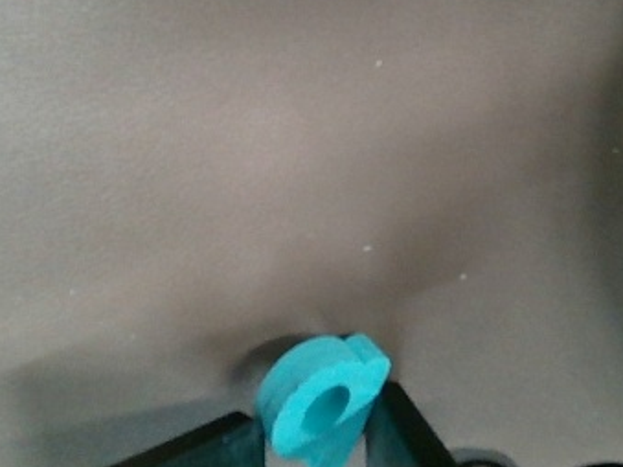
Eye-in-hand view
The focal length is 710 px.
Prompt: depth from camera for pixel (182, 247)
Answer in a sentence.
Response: That's 0.137m.

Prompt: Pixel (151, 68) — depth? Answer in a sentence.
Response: It's 0.122m away.

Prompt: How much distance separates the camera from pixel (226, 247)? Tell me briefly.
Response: About 0.138m.

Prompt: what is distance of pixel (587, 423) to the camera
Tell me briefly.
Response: Roughly 0.164m.

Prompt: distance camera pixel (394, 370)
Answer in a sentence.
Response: The depth is 0.154m.

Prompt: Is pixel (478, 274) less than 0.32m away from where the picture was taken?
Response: yes

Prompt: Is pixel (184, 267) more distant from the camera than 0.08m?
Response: yes

